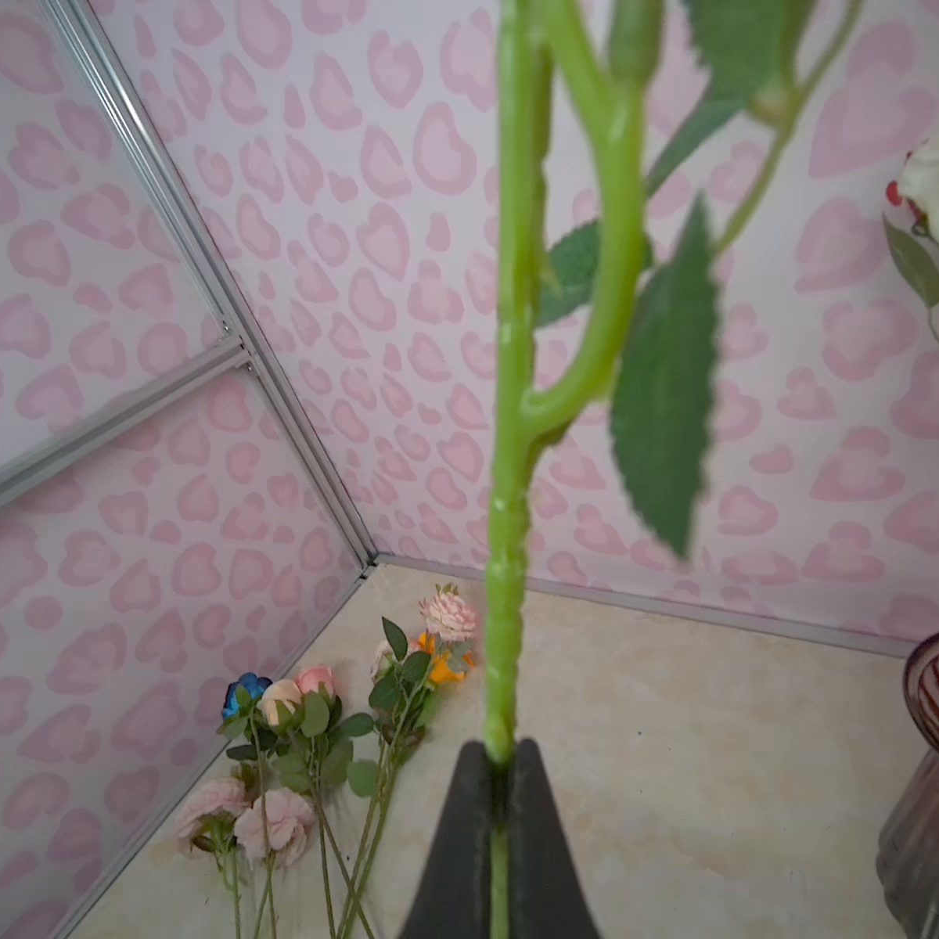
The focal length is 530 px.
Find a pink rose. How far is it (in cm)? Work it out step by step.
Location: (287, 810)
Edge pixels: (254, 803), (299, 855)
Size in pixels = sqrt((299 - 254)**2 + (855 - 803)**2) = 69 px
Real size ~ 6.8 cm
Depth = focal length * real size / size in pixels = 530 * 6.8 / 69 = 52.2 cm
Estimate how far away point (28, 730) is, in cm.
59.6
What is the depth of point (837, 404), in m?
0.44
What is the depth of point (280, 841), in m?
0.53
